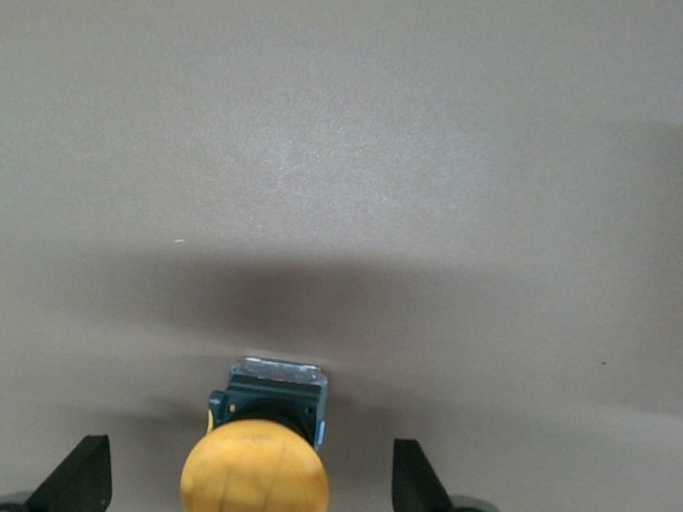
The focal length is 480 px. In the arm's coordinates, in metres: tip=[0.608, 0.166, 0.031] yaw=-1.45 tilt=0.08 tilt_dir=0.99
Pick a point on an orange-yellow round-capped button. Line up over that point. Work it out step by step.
Orange-yellow round-capped button: at (253, 482)
Where the gripper would land: (256, 451)
Error right in the picture ≈ 0.004 m
Error up in the picture ≈ 0.011 m (measured parallel to the ground, though from here the point appears below the landing spot)
Picture right, in the arm's axes = (cos(yaw), sin(yaw)) = (cos(-1.45), sin(-1.45)) = (0.121, -0.993)
Picture up, in the arm's axes = (-sin(yaw), cos(yaw)) = (0.993, 0.121)
Move = error right · picture right + error up · picture up = 0.004 · (0.121, -0.993) + 0.011 · (0.993, 0.121) = (0.011, -0.003) m
New position = tip + move = (0.608, 0.166) + (0.011, -0.003) = (0.619, 0.163) m
Length of the move = √(0.011² + (-0.003)²) = 0.011 m
Lined up before moving (within 0.02 m)? 0.011 < 0.02, so yes
